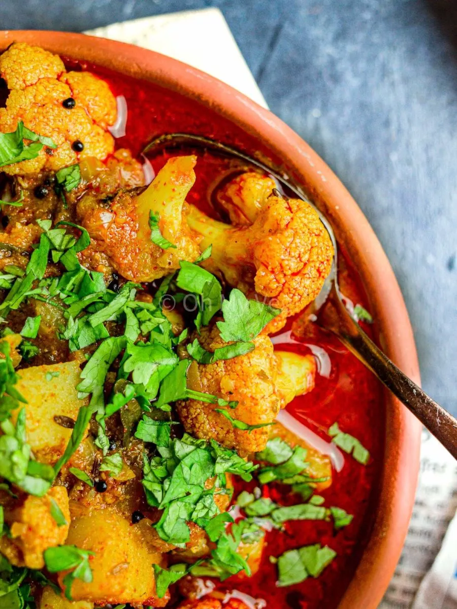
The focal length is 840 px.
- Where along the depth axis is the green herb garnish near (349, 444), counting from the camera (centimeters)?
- 24.7 cm
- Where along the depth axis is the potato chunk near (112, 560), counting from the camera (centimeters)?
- 20.7 cm
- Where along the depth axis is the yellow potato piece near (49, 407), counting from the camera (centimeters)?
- 20.6 cm
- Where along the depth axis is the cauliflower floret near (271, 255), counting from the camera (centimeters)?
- 22.0 cm
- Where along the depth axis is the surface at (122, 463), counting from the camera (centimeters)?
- 21.8 cm
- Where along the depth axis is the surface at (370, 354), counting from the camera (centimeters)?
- 23.8 cm
